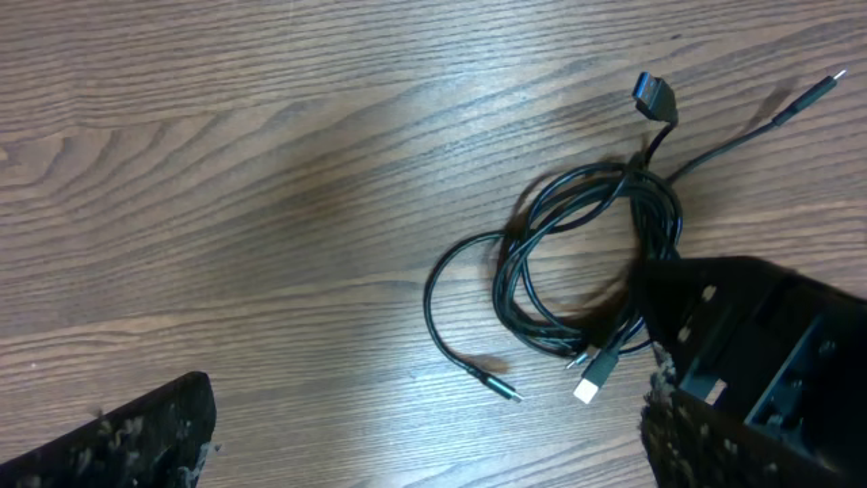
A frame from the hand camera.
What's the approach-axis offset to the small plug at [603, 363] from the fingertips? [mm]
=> 174 millimeters
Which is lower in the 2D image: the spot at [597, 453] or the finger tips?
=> The spot at [597, 453]
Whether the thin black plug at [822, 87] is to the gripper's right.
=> Yes
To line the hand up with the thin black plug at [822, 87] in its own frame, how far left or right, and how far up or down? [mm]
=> Right: 259 millimeters, then up: 38 millimeters
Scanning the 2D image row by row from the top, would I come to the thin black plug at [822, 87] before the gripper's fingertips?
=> Yes
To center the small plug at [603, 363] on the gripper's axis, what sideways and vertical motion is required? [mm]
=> Right: 121 millimeters, then down: 142 millimeters
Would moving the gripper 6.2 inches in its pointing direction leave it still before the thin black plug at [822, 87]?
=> Yes
